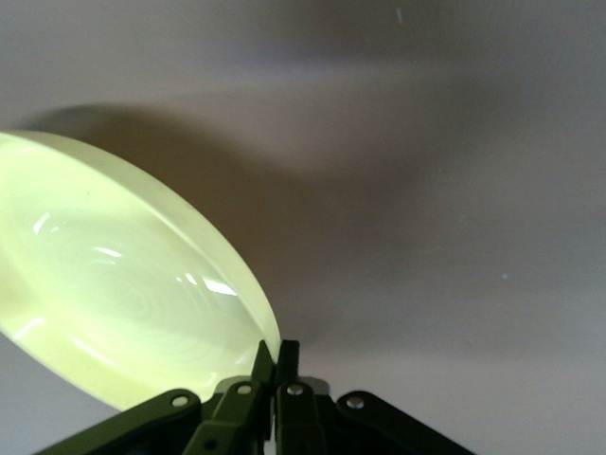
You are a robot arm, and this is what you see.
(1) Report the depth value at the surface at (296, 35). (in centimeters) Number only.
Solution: 13.4
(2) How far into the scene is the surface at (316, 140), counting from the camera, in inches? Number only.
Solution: 6.1
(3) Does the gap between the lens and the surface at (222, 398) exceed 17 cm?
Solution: no
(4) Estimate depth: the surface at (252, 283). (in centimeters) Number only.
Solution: 13.9
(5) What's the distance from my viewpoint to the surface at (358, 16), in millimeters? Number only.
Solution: 128
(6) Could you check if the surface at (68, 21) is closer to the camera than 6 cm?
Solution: no
